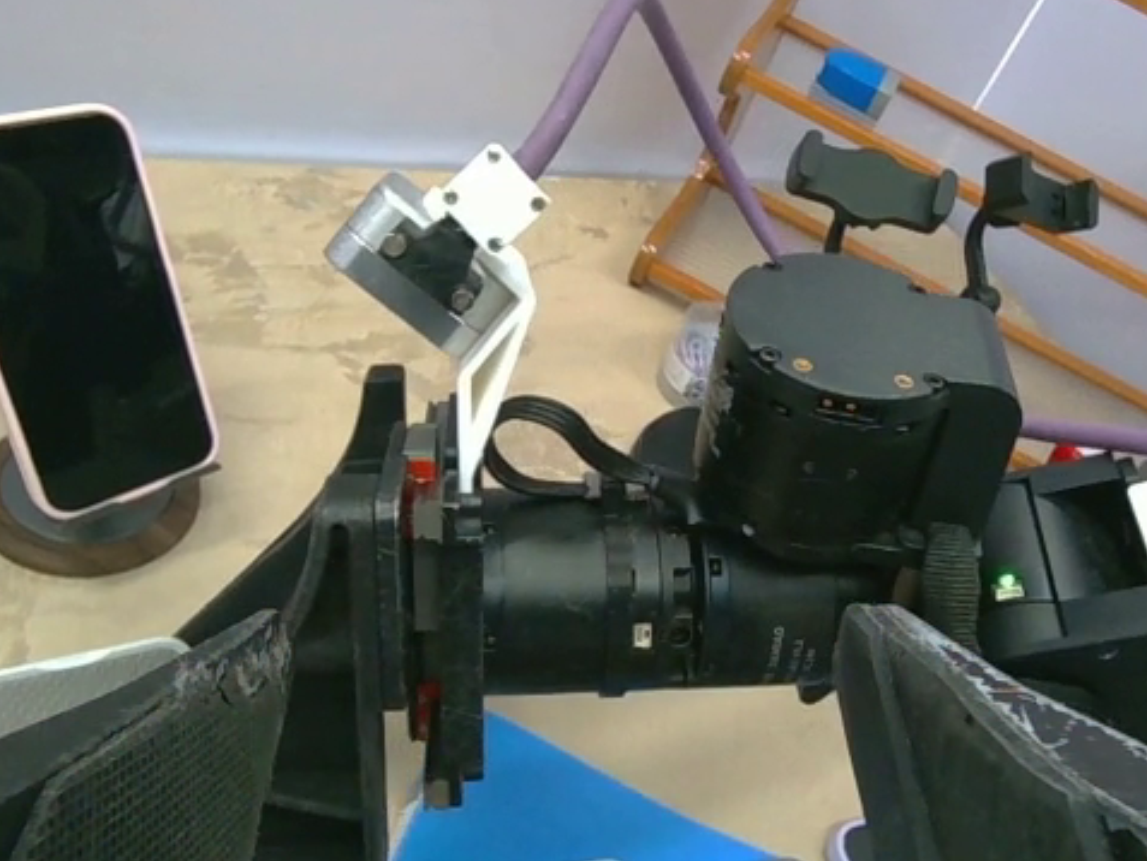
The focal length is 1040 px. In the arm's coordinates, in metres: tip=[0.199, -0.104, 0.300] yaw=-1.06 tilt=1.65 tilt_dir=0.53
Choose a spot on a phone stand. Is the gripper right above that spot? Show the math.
Phone stand: at (94, 544)
Going straight down, the gripper lands: below the image
Gap right in the image ≈ -0.144 m
Gap up in the image ≈ 0.208 m
Image right, in the arm's axes = (cos(yaw), sin(yaw)) = (cos(-1.06), sin(-1.06)) = (0.489, -0.872)
Image up, in the arm's axes = (-sin(yaw), cos(yaw)) = (0.872, 0.489)
Move = gap right × image right + gap up × image up = -0.144 × (0.489, -0.872) + 0.208 × (0.872, 0.489) = (0.111, 0.227) m
New position = tip + move = (0.199, -0.104) + (0.111, 0.227) = (0.310, 0.123) m
Distance to move = √(0.111² + 0.227²) = 0.253 m
Lined up (within 0.02 m)? 0.253 ≥ 0.02, so no
